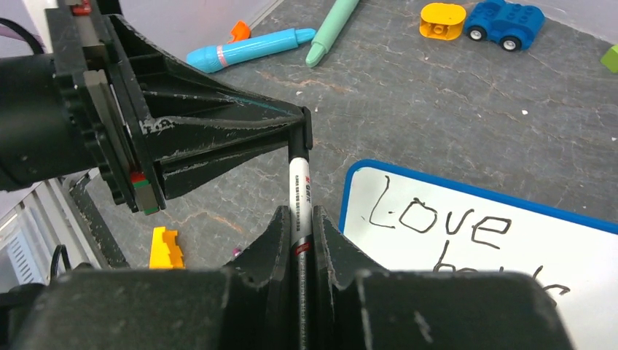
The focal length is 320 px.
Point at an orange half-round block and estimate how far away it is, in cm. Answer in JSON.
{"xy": [443, 16], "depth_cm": 46.1}
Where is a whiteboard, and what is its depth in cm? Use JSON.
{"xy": [425, 222], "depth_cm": 25.7}
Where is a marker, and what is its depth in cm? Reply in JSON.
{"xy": [209, 58], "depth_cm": 54.6}
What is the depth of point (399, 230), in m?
0.27
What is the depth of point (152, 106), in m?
0.14
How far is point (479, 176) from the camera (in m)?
0.40
